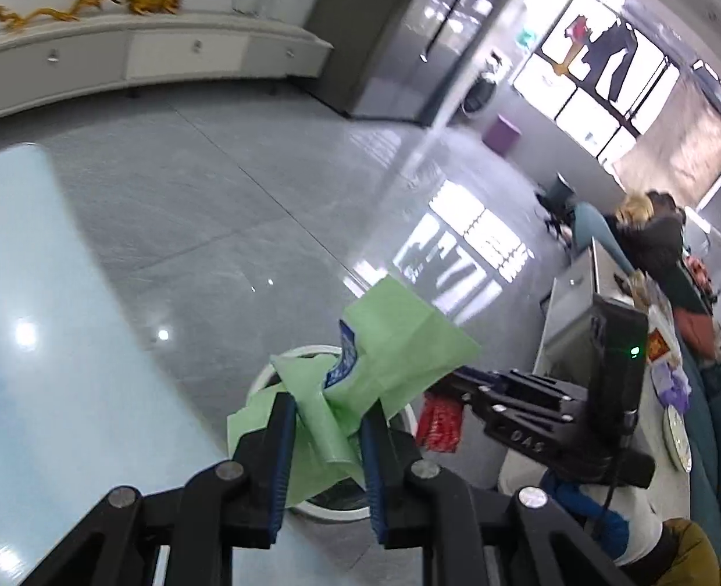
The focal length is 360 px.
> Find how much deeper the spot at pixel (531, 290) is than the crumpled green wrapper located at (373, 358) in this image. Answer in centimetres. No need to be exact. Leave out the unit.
153
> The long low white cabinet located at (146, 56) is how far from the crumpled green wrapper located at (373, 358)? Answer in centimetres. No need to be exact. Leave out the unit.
155
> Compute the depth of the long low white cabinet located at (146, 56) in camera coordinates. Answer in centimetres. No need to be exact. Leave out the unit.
100
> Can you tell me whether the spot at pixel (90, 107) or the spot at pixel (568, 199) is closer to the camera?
spot at pixel (90, 107)
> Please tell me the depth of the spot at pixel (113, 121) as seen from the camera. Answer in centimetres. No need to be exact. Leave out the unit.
103
